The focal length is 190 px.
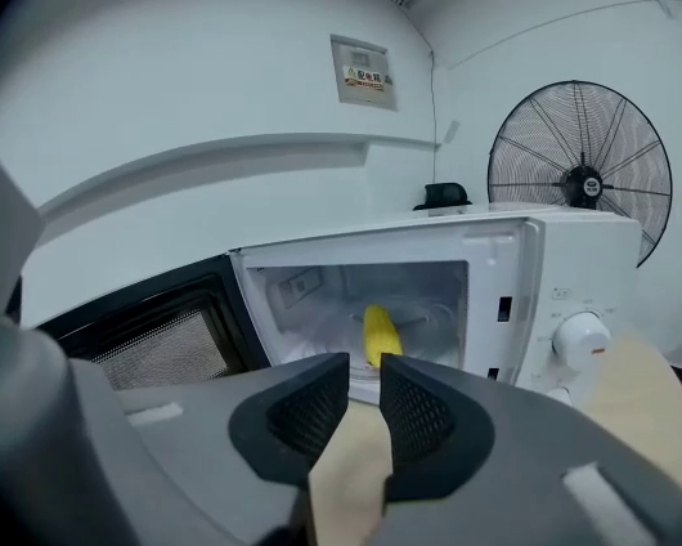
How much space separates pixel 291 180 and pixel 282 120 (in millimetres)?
325

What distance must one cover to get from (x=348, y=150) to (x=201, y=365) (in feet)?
4.196

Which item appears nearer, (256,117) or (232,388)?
(232,388)

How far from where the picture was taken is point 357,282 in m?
0.525

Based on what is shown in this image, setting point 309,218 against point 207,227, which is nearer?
point 207,227

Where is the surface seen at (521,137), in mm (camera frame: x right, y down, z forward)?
(625, -482, 416)

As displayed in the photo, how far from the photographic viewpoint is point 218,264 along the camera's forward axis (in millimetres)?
254

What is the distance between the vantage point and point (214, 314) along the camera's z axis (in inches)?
10.18

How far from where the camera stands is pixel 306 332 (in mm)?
397

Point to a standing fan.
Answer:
(582, 177)

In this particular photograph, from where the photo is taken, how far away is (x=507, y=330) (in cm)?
12.5

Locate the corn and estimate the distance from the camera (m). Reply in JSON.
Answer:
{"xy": [380, 334], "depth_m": 0.263}

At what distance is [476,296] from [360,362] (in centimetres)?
21.4

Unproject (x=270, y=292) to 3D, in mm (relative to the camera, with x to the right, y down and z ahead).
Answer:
(-119, 34, 324)

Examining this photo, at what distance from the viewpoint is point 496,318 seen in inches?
5.12

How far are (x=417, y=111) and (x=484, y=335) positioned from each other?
1581mm

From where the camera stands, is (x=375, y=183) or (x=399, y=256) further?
(x=375, y=183)

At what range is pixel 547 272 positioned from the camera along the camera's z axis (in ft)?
0.257

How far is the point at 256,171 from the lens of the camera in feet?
3.099
